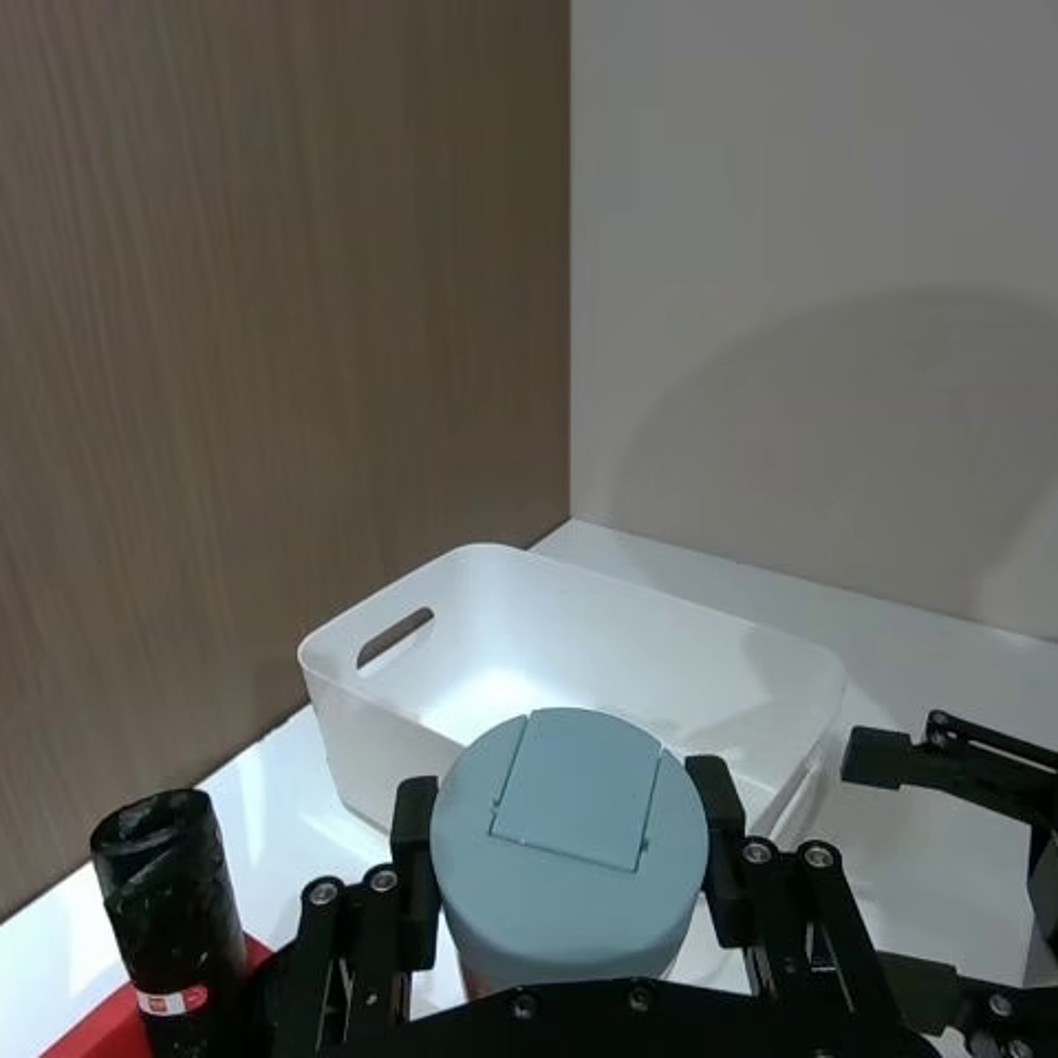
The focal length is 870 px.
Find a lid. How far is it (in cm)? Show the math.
Position in the image: (565, 821)
Endpoints: (434, 855), (706, 835)
Size in pixels = √((706 − 434)² + (855 − 835)²) = 273 px
Real size ≈ 5.0 cm
Depth = focal length × real size ÷ size in pixels = 870 × 5.0 ÷ 273 = 15.9 cm
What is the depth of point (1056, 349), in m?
0.626
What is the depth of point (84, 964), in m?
0.472
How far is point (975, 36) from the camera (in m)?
0.585
